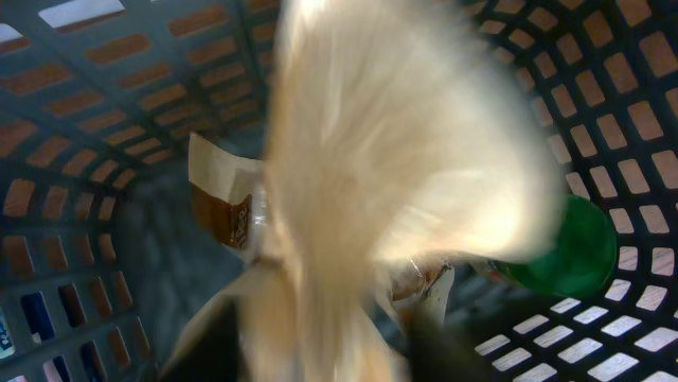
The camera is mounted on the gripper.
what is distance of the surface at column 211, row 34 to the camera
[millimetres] 170 mm
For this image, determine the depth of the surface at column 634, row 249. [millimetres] 255 mm
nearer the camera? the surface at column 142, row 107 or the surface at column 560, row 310 the surface at column 142, row 107
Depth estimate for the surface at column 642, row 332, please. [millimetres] 224 mm
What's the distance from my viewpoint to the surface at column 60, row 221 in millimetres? 217 mm
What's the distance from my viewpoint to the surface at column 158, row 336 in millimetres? 257 mm
